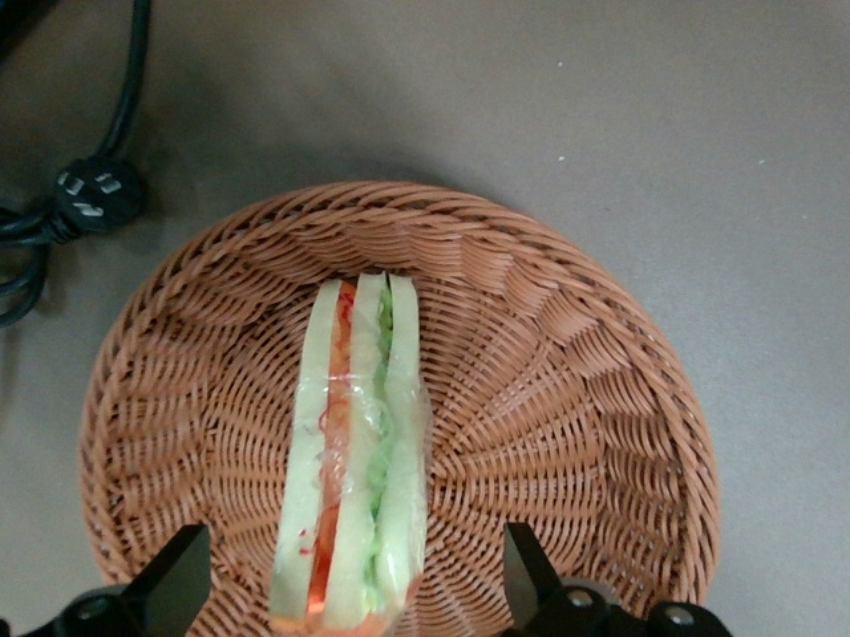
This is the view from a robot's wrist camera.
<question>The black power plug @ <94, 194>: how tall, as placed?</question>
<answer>0.042 meters.</answer>
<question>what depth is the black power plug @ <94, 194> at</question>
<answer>0.235 meters.</answer>
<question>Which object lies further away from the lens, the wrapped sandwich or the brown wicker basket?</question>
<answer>The brown wicker basket.</answer>
